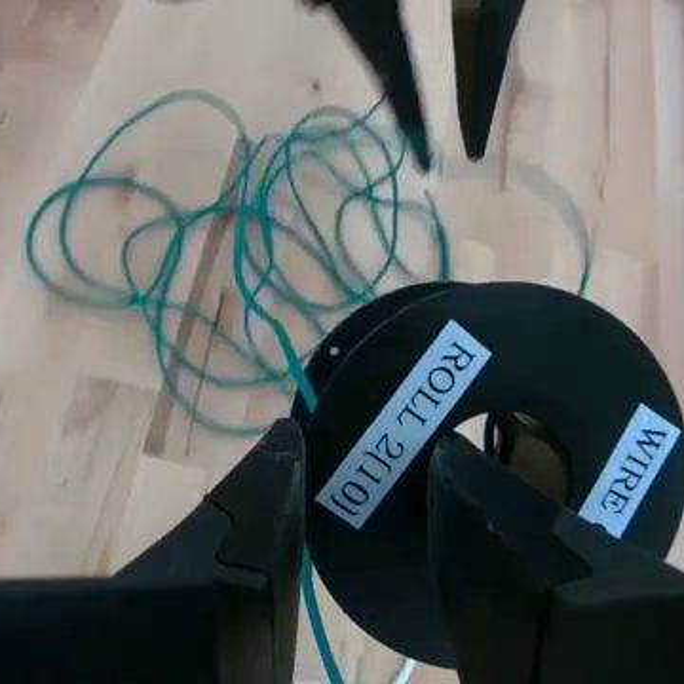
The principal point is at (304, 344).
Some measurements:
Camera-frame coordinates of the black spool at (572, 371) (x right, y down, z forward), in centimeters?
(4.5, 0.5, 10.4)

Write the position of the ROLL label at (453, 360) relative to the camera as x, y, z, in centimeters, using the axes x right, y down, z forward.
(2.4, 0.2, 10.1)

